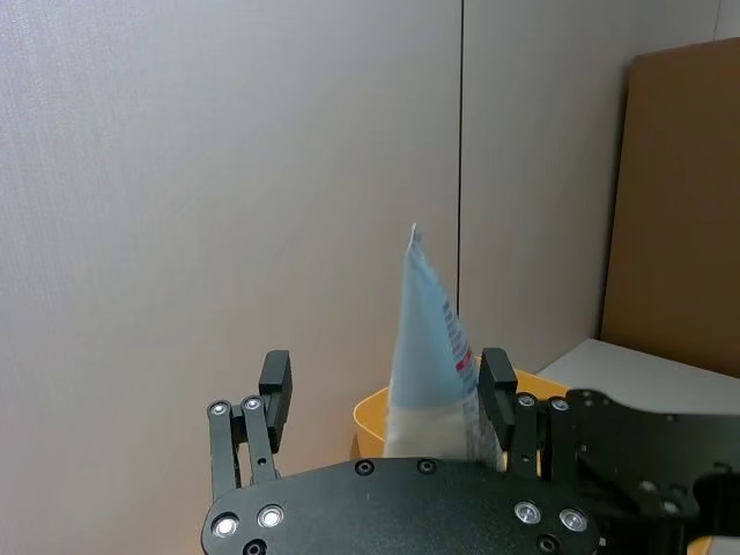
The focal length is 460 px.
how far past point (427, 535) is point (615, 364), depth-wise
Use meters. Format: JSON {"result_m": 0.688}
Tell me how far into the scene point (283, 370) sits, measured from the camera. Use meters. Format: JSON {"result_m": 0.170}
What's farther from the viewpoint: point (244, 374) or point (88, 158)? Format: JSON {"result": "point (244, 374)"}
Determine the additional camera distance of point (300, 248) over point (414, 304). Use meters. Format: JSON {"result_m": 0.251}
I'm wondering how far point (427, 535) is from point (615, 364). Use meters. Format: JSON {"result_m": 0.812}
